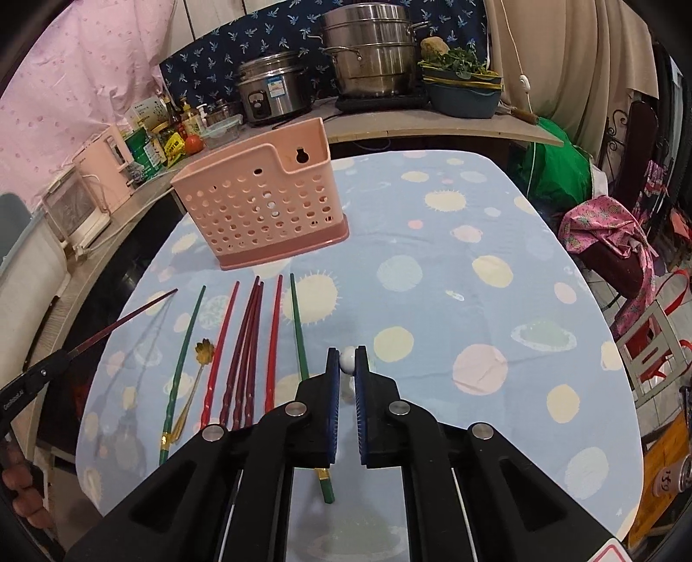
Looking from the camera, how much further away is the spot at pixel [480, 88] than the spot at pixel [284, 397] (centimetres)? Roughly is fine. Write numbers in words. Twenty-six centimetres
What's the range from the camera to the spot at pixel [380, 215] (centimetres)? Roughly is fine. Write numbers in words. Thirty-five centimetres
Kindly provide the distance between the spot at pixel [480, 88] and the spot at pixel [284, 397]. (in centimetres) Roughly is fine. Write numbers in words. Seventy-seven centimetres
Need the farther of the spot at pixel [549, 448] and the spot at pixel [327, 241] from the camera. The spot at pixel [327, 241]
Estimate depth: the spot at pixel [301, 292]. (in centimetres) Roughly is fine. Write numbers in words. Twenty-nine centimetres
Estimate how far from the lens the spot at pixel [356, 261] is. (in centimetres) Roughly is fine. Write numbers in words. Thirty centimetres
need distance the spot at pixel [356, 261] to the spot at pixel [327, 241]
(in centimetres) Roughly is fine. Write numbers in words. Five centimetres
